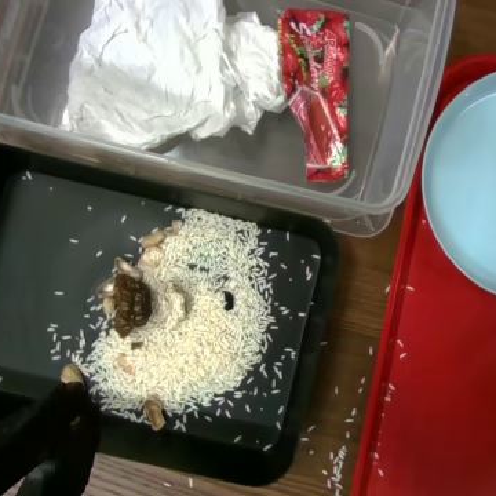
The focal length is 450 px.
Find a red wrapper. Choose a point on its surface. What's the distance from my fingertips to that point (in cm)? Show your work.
Where the fingertips would meet: pixel (308, 407), depth ≈ 9.5 cm
Red wrapper: pixel (313, 29), depth ≈ 34.0 cm
Ahead = object depth − fingertip depth = 34.0 − 9.5 = 24.5 cm
Right of the fingertips ≈ 0.2 cm
Down from the fingertips ≈ -20.2 cm
Distance = √(ahead² + right² + down²) = √(24.5² + 0.2² + (-20.2)²) = 31.8 cm
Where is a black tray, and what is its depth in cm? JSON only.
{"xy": [6, 259], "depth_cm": 33.4}
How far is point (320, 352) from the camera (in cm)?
34.4
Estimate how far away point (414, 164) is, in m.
0.329
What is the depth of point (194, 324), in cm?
33.6
